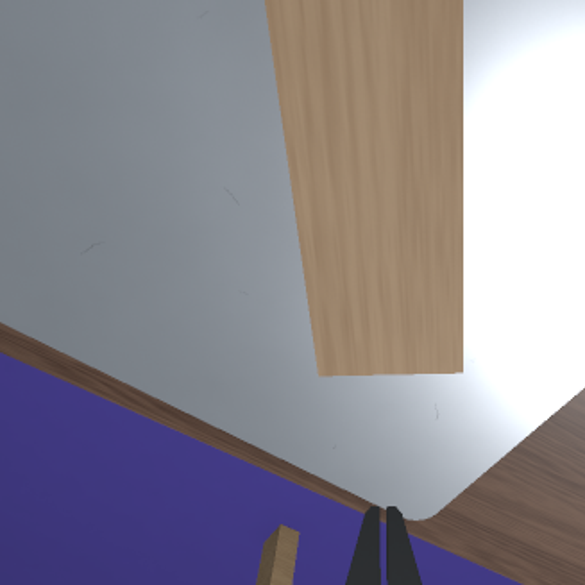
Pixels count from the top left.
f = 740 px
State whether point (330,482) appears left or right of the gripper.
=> left
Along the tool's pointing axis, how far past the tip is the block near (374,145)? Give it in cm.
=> around 10.4 cm
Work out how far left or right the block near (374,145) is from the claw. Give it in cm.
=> 0.2 cm to the left
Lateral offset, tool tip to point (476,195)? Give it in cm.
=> 3.6 cm to the right
